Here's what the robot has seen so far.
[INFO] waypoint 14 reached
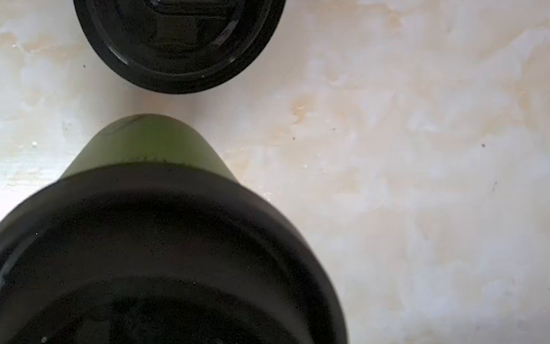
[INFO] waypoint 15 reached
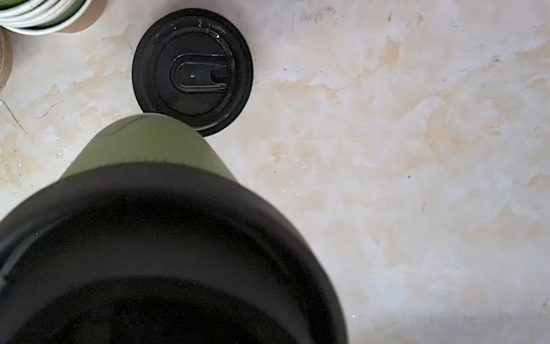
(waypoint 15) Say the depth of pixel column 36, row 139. 32.9 cm
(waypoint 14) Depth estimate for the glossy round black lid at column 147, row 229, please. 8.1 cm
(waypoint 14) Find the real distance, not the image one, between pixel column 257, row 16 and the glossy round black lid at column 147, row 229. 12.7 cm
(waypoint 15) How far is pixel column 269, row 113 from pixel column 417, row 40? 12.6 cm
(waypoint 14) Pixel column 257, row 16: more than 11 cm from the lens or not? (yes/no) yes
